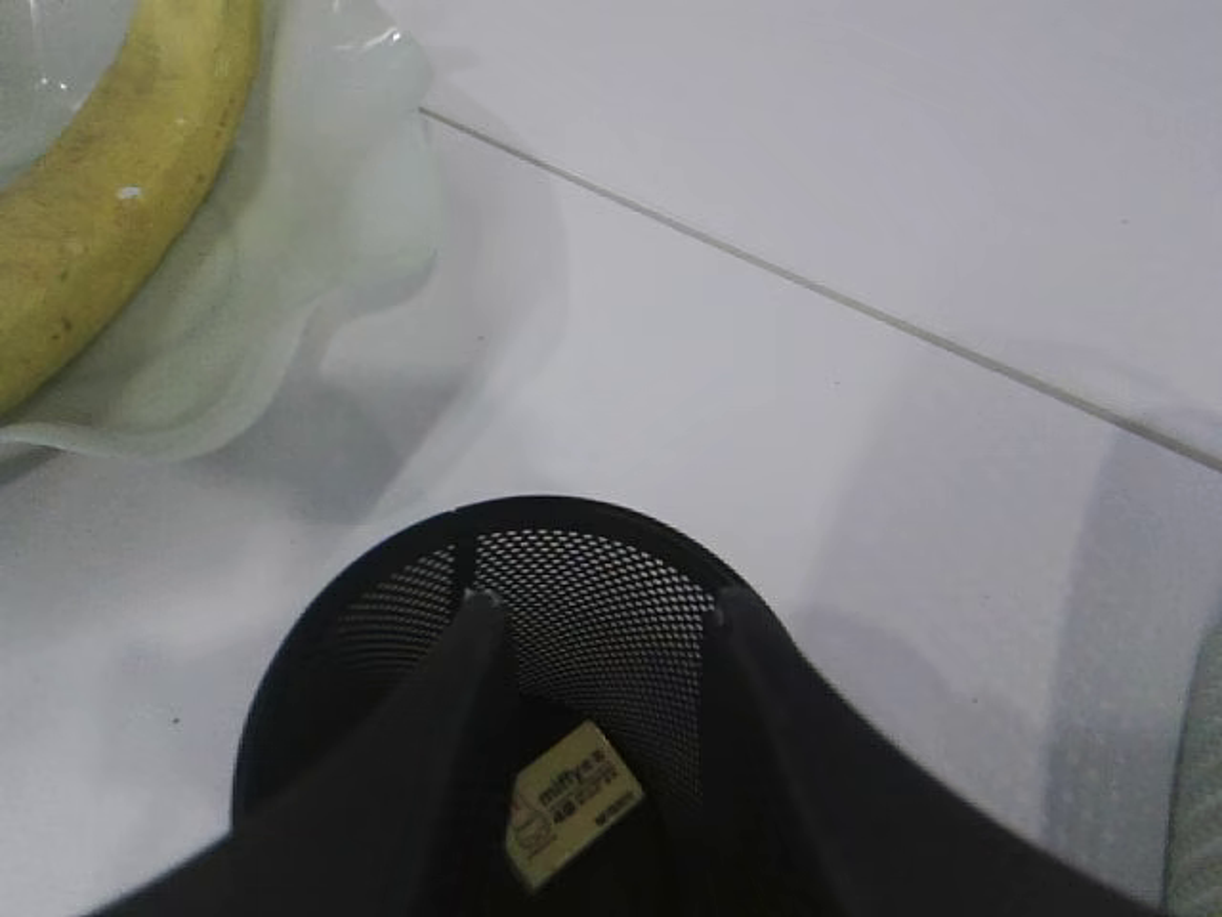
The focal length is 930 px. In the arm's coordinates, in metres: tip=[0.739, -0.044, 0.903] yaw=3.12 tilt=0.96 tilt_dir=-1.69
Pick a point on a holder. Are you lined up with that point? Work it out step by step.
Holder: pixel (573, 512)
Going straight down, the gripper lands at: (533, 773)
Offset right in the image ≈ -0.002 m
Offset up in the image ≈ 0.026 m
Image right, in the arm's axes = (cos(yaw), sin(yaw)) = (cos(3.12), sin(3.12)) = (-1.000, 0.022)
Image up, in the arm's axes = (-sin(yaw), cos(yaw)) = (-0.022, -1.000)
Move = offset right × image right + offset up × image up = -0.002 × (-1.000, 0.022) + 0.026 × (-0.022, -1.000) = (0.001, -0.026) m
Goal = tip + move = (0.739, -0.044) + (0.001, -0.026) = (0.740, -0.070) m
Length of the move = √(0.001² + (-0.026)²) = 0.026 m
Lined up (within 0.02 m)? 0.026 ≥ 0.02, so no
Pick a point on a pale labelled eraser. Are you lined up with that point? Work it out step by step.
Pale labelled eraser: pixel (568, 803)
Going straight down, the gripper lands at: (533, 773)
Offset right in the image ≈ 0.008 m
Offset up in the image ≈ -0.007 m
Image right, in the arm's axes = (cos(yaw), sin(yaw)) = (cos(3.12), sin(3.12)) = (-1.000, 0.022)
Image up, in the arm's axes = (-sin(yaw), cos(yaw)) = (-0.022, -1.000)
Move = offset right × image right + offset up × image up = 0.008 × (-1.000, 0.022) + (-0.007) × (-0.022, -1.000) = (-0.008, 0.007) m
Goal = tip + move = (0.739, -0.044) + (-0.008, 0.007) = (0.731, -0.037) m
Length of the move = √((-0.008)² + 0.007²) = 0.011 m
Lined up (within 0.02 m)? 0.011 < 0.02, so yes
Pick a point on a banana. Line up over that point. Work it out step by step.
Banana: pixel (115, 211)
Going straight down, the gripper lands at: (533, 773)
Offset right in the image ≈ -0.120 m
Offset up in the image ≈ 0.146 m
Image right, in the arm's axes = (cos(yaw), sin(yaw)) = (cos(3.12), sin(3.12)) = (-1.000, 0.022)
Image up, in the arm's axes = (-sin(yaw), cos(yaw)) = (-0.022, -1.000)
Move = offset right × image right + offset up × image up = -0.120 × (-1.000, 0.022) + 0.146 × (-0.022, -1.000) = (0.117, -0.149) m
Goal = tip + move = (0.739, -0.044) + (0.117, -0.149) = (0.856, -0.193) m
Length of the move = √(0.117² + (-0.149)²) = 0.189 m
Lined up before the move (within 0.02 m)? 0.189 ≥ 0.02, so no
